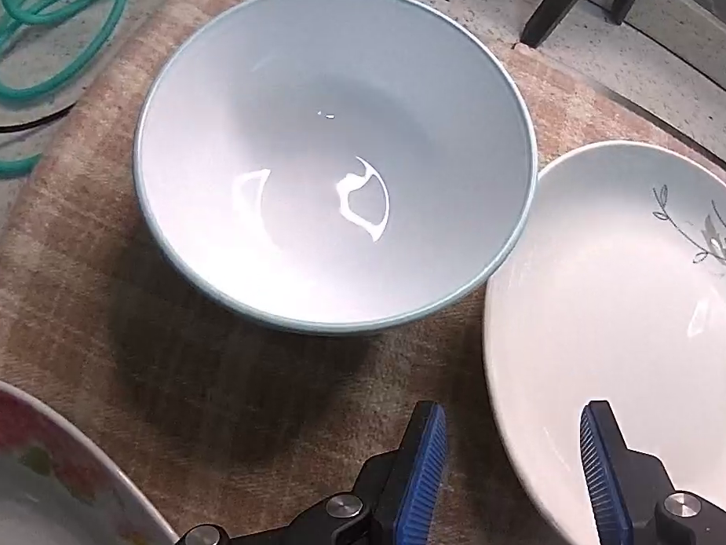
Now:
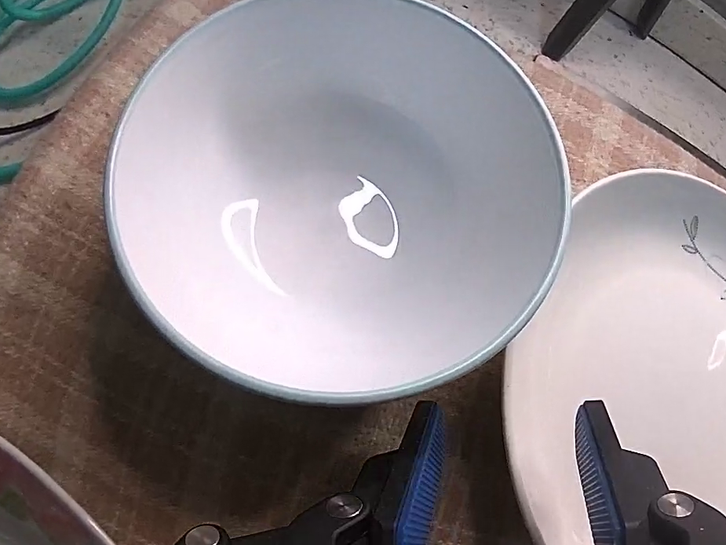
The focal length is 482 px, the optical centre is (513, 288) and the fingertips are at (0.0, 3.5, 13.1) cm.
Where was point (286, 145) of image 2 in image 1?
[286, 130]
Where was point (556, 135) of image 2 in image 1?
[524, 111]
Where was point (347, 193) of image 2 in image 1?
[342, 175]
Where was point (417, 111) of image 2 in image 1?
[402, 94]
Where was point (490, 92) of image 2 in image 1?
[467, 76]
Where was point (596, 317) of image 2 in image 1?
[571, 280]
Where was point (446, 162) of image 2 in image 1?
[428, 139]
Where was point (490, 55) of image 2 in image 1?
[467, 43]
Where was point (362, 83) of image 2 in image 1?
[352, 71]
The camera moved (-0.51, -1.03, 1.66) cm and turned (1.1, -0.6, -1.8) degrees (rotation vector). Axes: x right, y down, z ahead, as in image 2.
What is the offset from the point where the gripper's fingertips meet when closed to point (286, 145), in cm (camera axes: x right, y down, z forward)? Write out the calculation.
In image 1: (286, 130)
Lens distortion: too large to triangulate
Estimated depth ≈ 11.9 cm
Right of the camera ≈ -6.3 cm
Down from the camera ≈ -4.0 cm
Offset = (right, down, depth) − fingertips = (-6.3, -4.0, 11.9) − (0.0, 3.5, 13.1) = (-6.3, -7.5, -1.2) cm
Between the fingers? no
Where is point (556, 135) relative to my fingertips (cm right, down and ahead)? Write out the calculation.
In image 1: (524, 111)
Lens distortion: small
Without the rotation = (524, 111) rotated by (-1.1, 0.6, 1.8) degrees = (534, 122)
Shift in x = 534 − 556 = -22 px
Pixels from centre = 534 − 513 = 21 px
Depth = (focal length × move right − pixels from centre × move ahead) / shift = (482 × (-0.51) − 21 × 1.66) / (-22) = (-245.82 − 34.86) / (-22) = -280.68 / (-22) = 12.8 cm
Right of the camera = (x − centre x) × depth / focal length = (556 − 513) × 12.8 / 482 = 1.1 cm
Down from the camera = (y − centre y) × depth / focal length = (135 − 288) × 12.8 / 482 = -4.1 cm
Offset = (right, down, depth) − fingertips = (1.1, -4.1, 12.8) − (0.0, 3.5, 13.1) = (1.1, -7.6, -0.3) cm
Between the fingers? no
